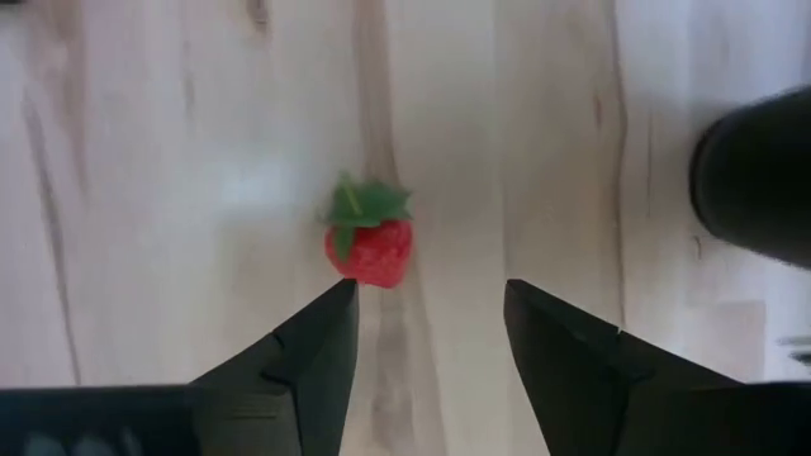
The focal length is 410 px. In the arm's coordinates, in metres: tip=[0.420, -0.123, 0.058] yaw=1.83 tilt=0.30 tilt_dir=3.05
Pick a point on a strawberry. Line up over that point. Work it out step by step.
Strawberry: pixel (368, 241)
Where the gripper would land: (410, 260)
Error right in the picture ≈ -0.019 m
Error up in the picture ≈ 0.011 m
Picture right, in the arm's axes = (cos(yaw), sin(yaw)) = (cos(1.83), sin(1.83)) = (-0.256, 0.967)
Picture up, in the arm's axes = (-sin(yaw), cos(yaw)) = (-0.967, -0.256)
Move = error right × picture right + error up × picture up = -0.019 × (-0.256, 0.967) + 0.011 × (-0.967, -0.256) = (-0.006, -0.021) m
New position = tip + move = (0.420, -0.123) + (-0.006, -0.021) = (0.414, -0.144) m
Length of the move = √((-0.006)² + (-0.021)²) = 0.022 m
Lined up before the move (within 0.02 m)? 0.022 ≥ 0.02, so no
